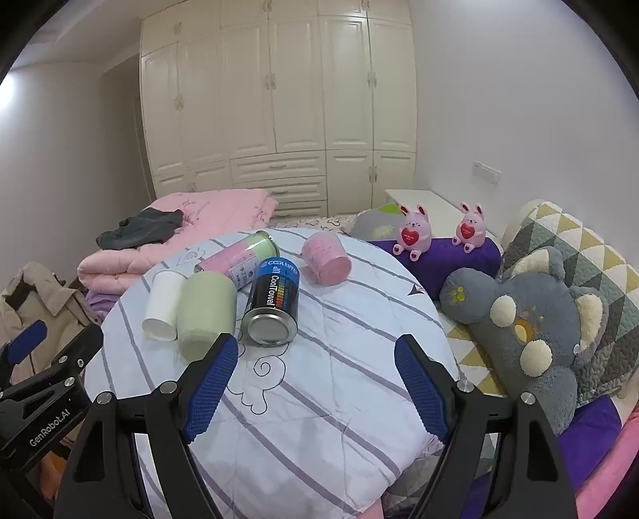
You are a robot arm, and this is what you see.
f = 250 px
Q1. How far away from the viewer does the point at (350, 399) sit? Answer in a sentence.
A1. I'd say 21.9cm.

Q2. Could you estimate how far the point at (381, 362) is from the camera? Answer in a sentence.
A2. It's 25.4cm away.

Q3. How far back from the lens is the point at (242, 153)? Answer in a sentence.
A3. It's 177.5cm away.

